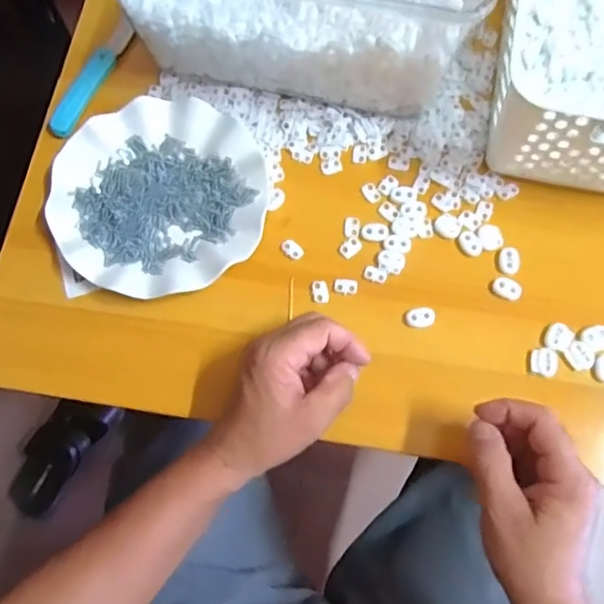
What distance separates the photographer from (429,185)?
50.0cm

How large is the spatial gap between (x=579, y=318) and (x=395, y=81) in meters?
0.242

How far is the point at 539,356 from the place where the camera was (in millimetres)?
447

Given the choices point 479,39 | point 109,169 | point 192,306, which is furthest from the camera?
point 479,39

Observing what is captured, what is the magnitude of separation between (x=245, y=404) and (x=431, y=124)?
0.310m

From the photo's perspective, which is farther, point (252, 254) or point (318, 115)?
point (318, 115)

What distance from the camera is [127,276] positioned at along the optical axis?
45.6 centimetres

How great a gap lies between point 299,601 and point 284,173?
1.277 feet

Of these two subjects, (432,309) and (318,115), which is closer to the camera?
(432,309)

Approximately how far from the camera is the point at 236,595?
19.05 inches

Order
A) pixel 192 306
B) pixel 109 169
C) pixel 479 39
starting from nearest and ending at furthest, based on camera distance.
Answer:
pixel 192 306, pixel 109 169, pixel 479 39

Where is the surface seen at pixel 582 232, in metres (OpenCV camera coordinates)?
(0.235, -0.057, 0.483)

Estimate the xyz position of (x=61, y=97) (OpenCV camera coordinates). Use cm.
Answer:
(-22.6, -19.0, 52.9)

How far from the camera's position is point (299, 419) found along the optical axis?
36.9cm

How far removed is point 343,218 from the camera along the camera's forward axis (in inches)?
19.32

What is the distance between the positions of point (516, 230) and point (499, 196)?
36mm

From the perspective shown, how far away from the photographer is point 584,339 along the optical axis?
450 millimetres

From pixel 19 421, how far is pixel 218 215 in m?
0.670

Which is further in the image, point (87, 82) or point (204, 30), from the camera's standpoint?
point (87, 82)

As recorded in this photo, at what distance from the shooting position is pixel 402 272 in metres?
0.473

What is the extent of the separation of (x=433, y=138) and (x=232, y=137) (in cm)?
17.9

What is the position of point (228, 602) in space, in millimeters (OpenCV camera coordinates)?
(-66, 268, 479)

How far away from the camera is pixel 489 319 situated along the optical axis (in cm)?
46.7
